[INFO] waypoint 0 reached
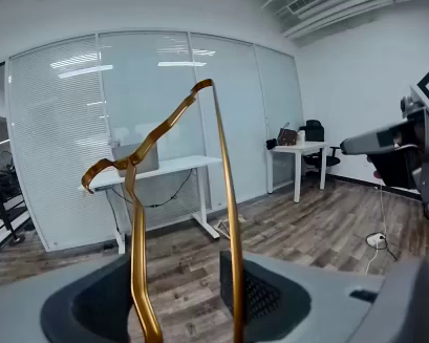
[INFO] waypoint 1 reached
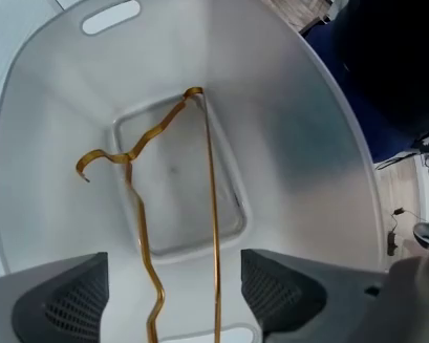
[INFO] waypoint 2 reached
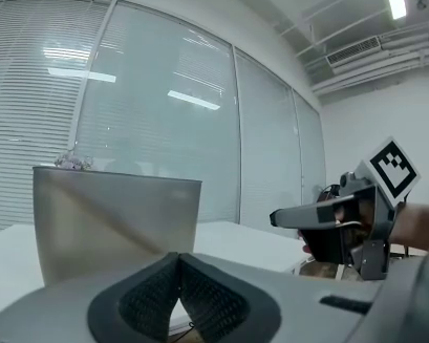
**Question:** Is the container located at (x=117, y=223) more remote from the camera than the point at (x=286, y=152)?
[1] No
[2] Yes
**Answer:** [1] No

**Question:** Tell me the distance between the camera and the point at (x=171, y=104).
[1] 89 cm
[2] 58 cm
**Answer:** [1] 89 cm

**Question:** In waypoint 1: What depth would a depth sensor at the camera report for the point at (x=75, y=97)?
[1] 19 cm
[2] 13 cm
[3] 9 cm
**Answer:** [1] 19 cm

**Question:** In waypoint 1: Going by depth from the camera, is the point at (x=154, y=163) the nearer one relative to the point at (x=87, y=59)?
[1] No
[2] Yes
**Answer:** [1] No

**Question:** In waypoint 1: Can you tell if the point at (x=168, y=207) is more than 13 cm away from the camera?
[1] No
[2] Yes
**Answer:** [2] Yes

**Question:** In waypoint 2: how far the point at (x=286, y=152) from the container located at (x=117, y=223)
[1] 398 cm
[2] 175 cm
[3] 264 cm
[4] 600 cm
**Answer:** [2] 175 cm

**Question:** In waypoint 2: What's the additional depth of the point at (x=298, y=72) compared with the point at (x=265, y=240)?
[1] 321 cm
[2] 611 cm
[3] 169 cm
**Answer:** [3] 169 cm

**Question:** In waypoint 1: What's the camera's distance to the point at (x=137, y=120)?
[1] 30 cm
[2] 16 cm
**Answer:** [1] 30 cm

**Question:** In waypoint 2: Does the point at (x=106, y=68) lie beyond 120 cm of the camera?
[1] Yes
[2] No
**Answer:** [2] No

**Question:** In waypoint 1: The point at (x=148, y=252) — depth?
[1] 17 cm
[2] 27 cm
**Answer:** [2] 27 cm

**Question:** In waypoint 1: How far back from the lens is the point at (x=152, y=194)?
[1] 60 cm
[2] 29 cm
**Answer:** [2] 29 cm

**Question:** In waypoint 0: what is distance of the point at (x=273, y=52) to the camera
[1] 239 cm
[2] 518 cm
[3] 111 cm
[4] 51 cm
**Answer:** [1] 239 cm

